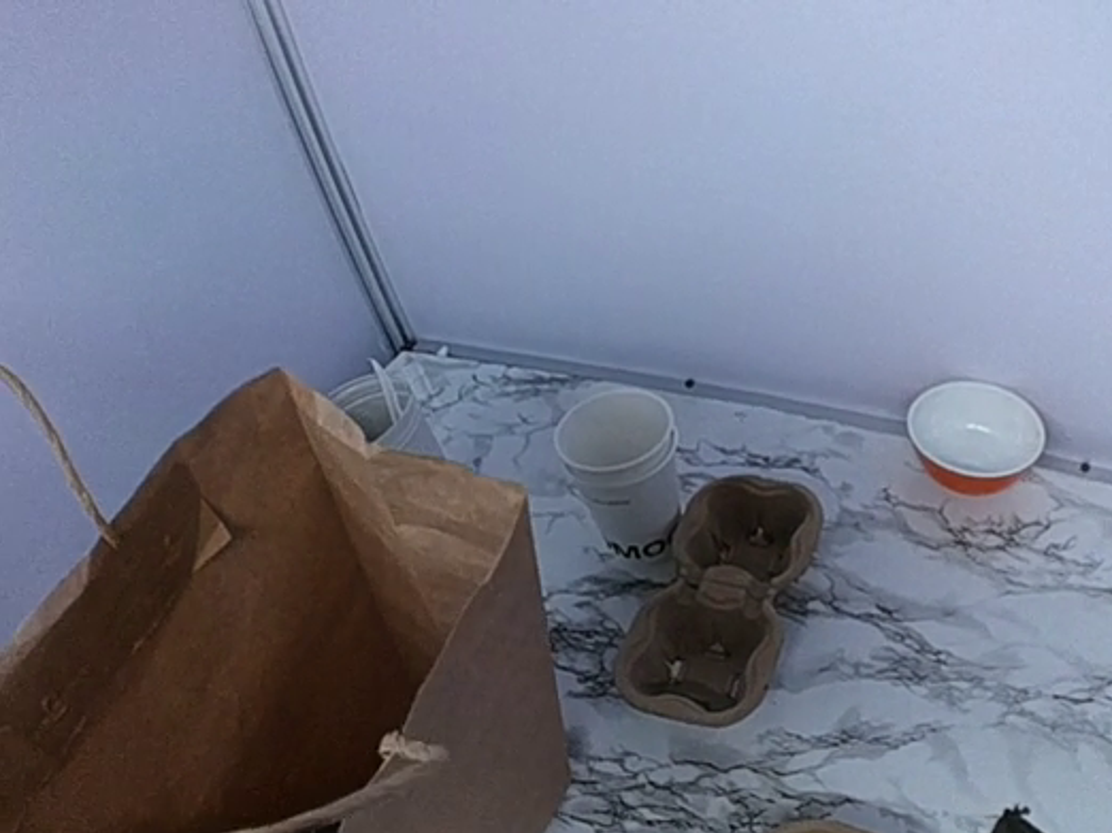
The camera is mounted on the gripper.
Prompt: From the camera's point of view, which is nearer: the lidless white cup near (618, 437) or the brown paper bag near (305, 591)?
Response: the brown paper bag

Prompt: I'm about to grab the lidless white cup near (618, 437). How wide is it? (Unit: mm)
Response: 75 millimetres

Prompt: How far does the orange bowl near (978, 435) lie from the point of view of this shot? (Unit: mm)
Response: 598 millimetres

Prompt: Please estimate the real-world length of the lidless white cup near (618, 437), taking its longest visible dimension. (Unit: mm)
Response: 134 millimetres

